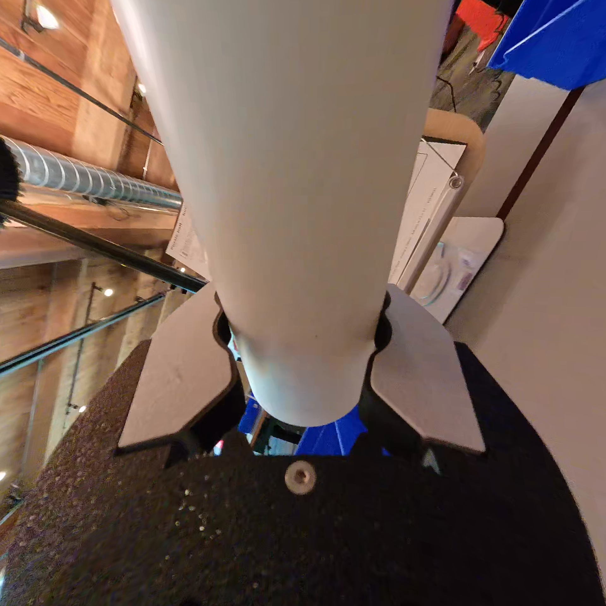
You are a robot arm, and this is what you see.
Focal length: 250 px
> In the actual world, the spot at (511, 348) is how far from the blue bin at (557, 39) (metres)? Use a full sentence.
From the spot at (511, 348) to the blue bin at (557, 39) it is 0.293 metres.
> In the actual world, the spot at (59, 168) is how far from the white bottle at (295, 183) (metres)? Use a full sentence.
From the spot at (59, 168) to the white bottle at (295, 183) it is 2.581 metres.
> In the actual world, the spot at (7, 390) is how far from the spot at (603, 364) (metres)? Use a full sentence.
From the spot at (7, 390) to the spot at (603, 364) it is 4.823 metres.
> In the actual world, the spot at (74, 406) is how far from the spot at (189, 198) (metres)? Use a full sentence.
From the spot at (74, 406) to the spot at (189, 198) it is 5.967 metres.
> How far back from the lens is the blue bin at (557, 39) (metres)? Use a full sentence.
The photo places the blue bin at (557, 39) at a depth of 0.237 metres.
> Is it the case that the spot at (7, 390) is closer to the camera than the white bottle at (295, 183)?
Nope.
